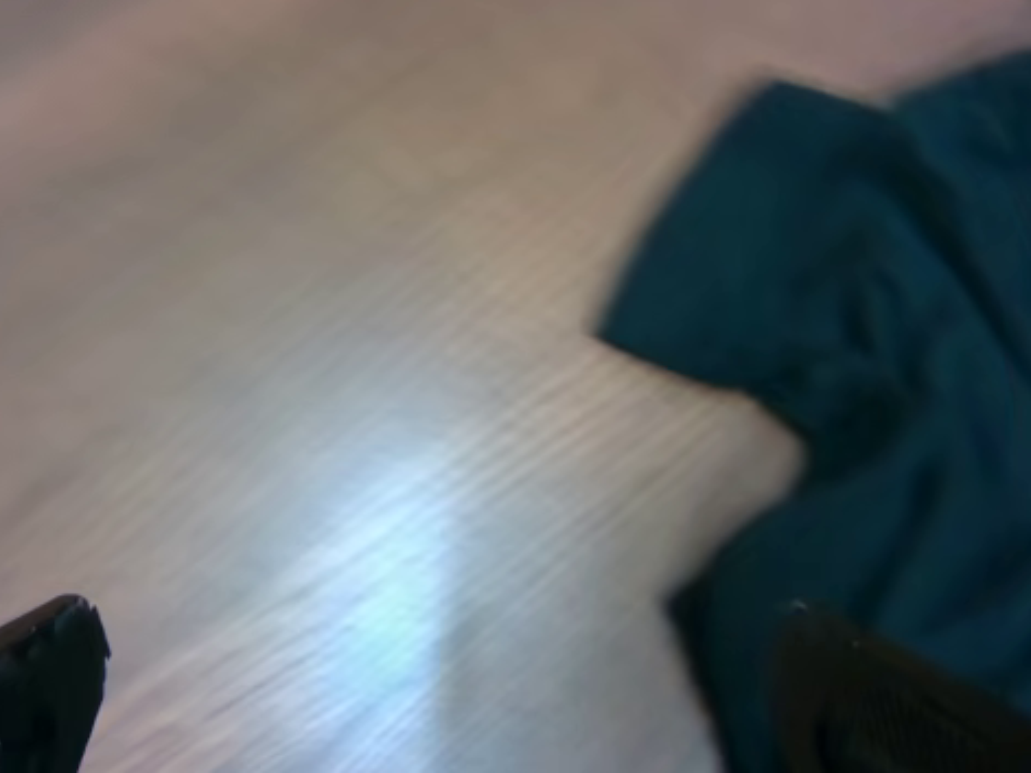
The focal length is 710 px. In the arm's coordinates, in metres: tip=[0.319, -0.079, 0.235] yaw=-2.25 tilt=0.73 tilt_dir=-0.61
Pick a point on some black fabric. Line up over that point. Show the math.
Black fabric: pixel (885, 277)
Where the gripper would land: (466, 606)
Offset right in the image ~ 0.212 m
Offset up in the image ~ 0.159 m
Image right, in the arm's axes = (cos(yaw), sin(yaw)) = (cos(-2.25), sin(-2.25)) = (-0.628, -0.778)
Image up, in the arm's axes = (-sin(yaw), cos(yaw)) = (0.778, -0.628)
Move = offset right * image right + offset up * image up = 0.212 * (-0.628, -0.778) + 0.159 * (0.778, -0.628) = (-0.009, -0.265) m
Goal = tip + move = (0.319, -0.079) + (-0.009, -0.265) = (0.310, -0.344) m
Distance to move = sqrt((-0.009)**2 + (-0.265)**2) = 0.265 m
Lined up before the move (within 0.02 m)? 0.265 >= 0.02, so no
